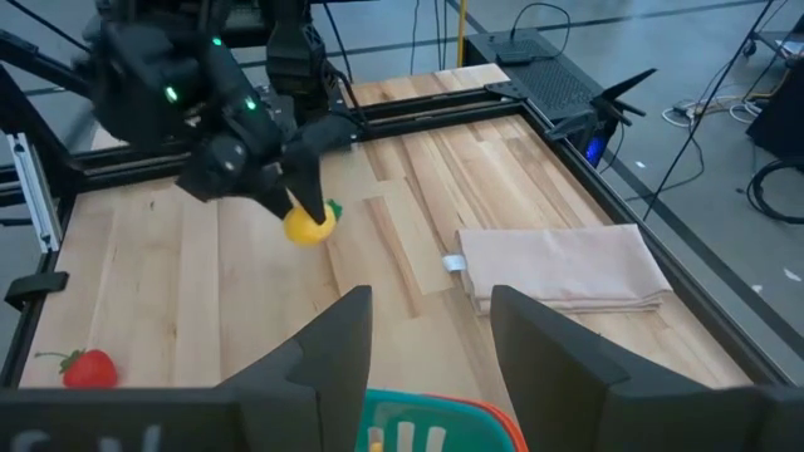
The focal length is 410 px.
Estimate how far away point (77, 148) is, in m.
0.631
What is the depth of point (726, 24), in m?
2.986
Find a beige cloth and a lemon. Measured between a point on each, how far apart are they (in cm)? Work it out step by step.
Beige cloth: pixel (587, 270), depth ~ 49.4 cm
Lemon: pixel (305, 232), depth ~ 45.8 cm
Gap across the image ~ 33.8 cm
Depth gap = 49.4 - 45.8 = 3.6 cm
Total distance = sqrt(gap across the image**2 + depth gap**2) = sqrt(33.8**2 + 3.6**2) = 34.0 cm
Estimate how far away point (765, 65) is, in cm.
257.9
